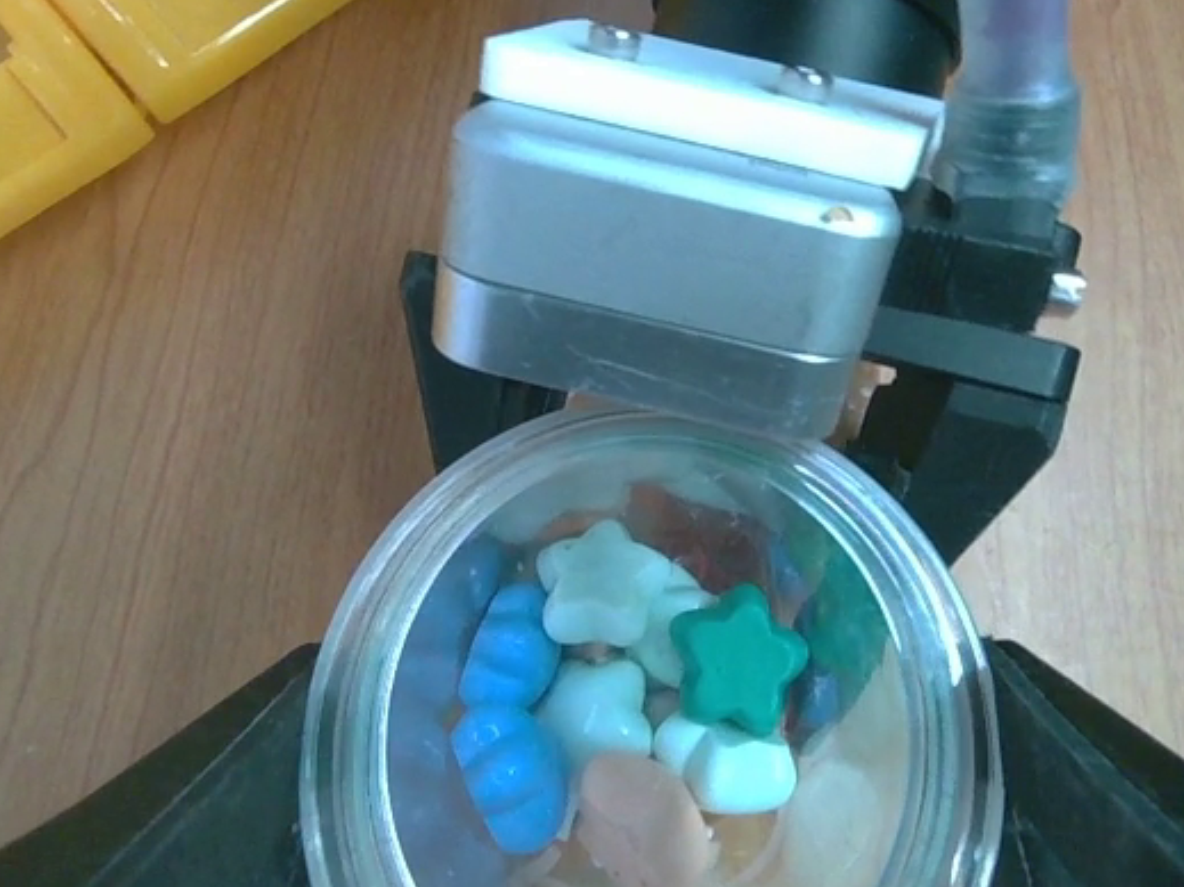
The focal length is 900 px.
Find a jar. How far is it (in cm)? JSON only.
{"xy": [886, 833], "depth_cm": 8.7}
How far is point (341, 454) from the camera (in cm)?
21.3
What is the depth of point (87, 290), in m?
0.22
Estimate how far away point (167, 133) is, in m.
0.24
